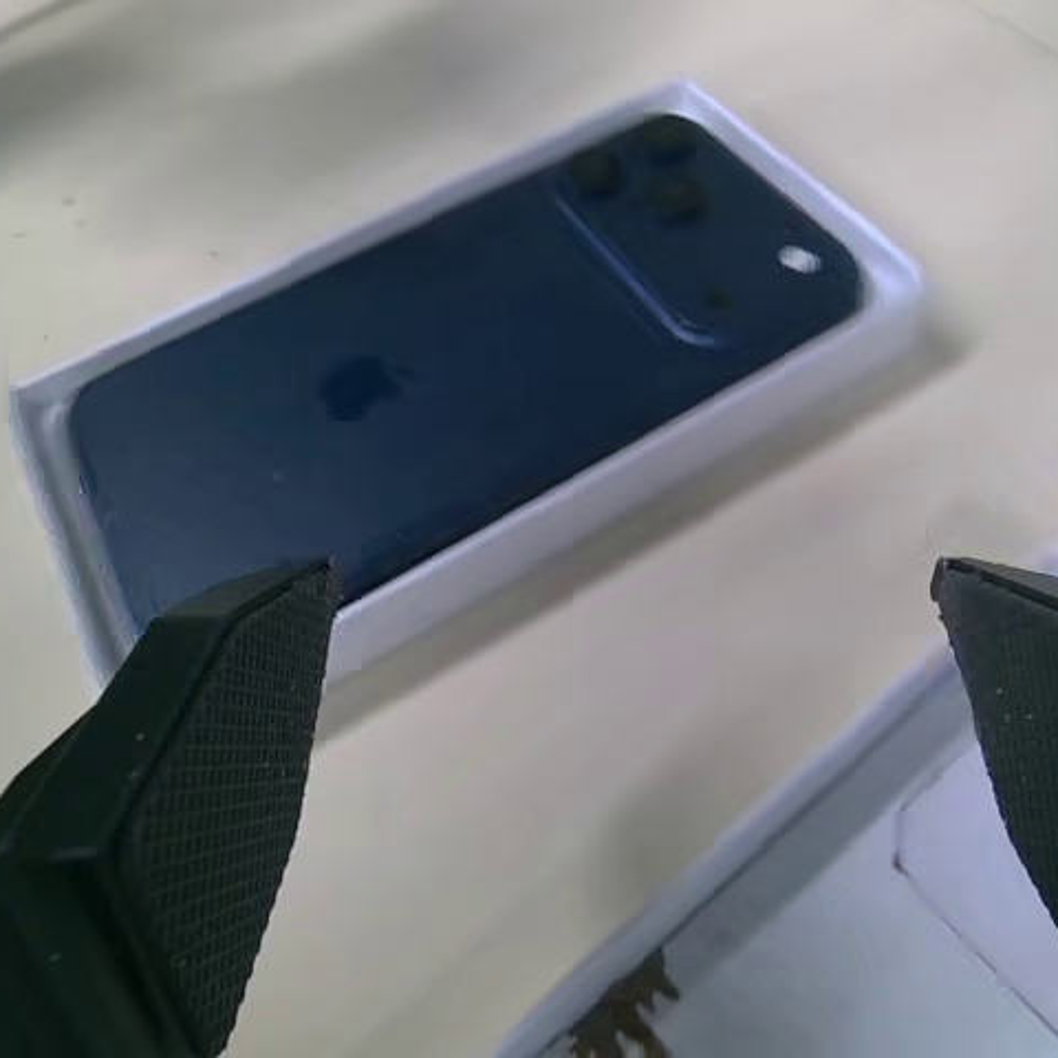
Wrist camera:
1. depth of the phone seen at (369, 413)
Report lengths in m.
0.176 m
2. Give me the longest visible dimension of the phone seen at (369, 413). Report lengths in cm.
16.2 cm
